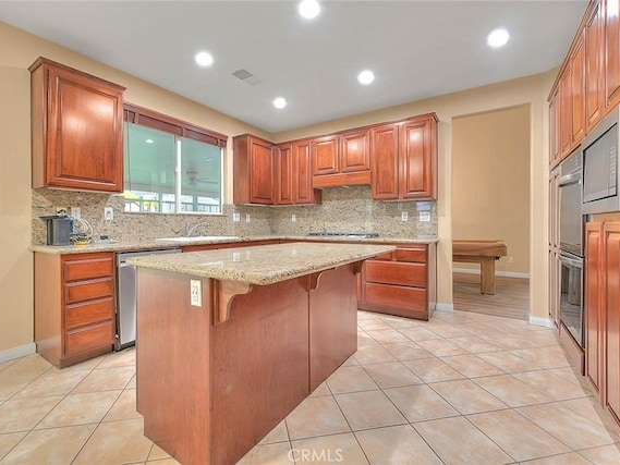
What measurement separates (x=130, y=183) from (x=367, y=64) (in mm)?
2804

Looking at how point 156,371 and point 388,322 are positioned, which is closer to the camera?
point 156,371

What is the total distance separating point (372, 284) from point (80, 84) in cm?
350

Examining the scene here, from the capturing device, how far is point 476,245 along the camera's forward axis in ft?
15.3

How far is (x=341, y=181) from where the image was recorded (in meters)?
4.19

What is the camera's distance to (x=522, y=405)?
1809 mm

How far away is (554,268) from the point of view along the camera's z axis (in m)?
2.88

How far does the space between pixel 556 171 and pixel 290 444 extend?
122 inches

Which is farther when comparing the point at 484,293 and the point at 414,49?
the point at 484,293

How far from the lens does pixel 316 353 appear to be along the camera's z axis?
1.97 metres

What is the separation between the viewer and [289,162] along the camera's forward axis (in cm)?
465

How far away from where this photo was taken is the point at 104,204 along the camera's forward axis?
2857 mm

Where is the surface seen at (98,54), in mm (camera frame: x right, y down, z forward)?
(-1979, -1661, 2693)

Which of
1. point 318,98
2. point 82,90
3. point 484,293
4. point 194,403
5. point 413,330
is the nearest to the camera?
point 194,403

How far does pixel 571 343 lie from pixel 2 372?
4.17m

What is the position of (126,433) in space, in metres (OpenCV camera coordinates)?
(-0.94, 1.03, 1.48)

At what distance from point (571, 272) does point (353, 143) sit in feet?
8.89

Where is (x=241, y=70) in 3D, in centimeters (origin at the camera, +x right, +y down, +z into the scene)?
(-72, -168, 305)

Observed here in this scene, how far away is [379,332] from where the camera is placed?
301 cm

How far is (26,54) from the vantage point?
2342 mm

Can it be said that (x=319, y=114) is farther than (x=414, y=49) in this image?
Yes

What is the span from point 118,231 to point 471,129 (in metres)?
6.66

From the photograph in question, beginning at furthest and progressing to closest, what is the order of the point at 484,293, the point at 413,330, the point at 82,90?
1. the point at 484,293
2. the point at 413,330
3. the point at 82,90
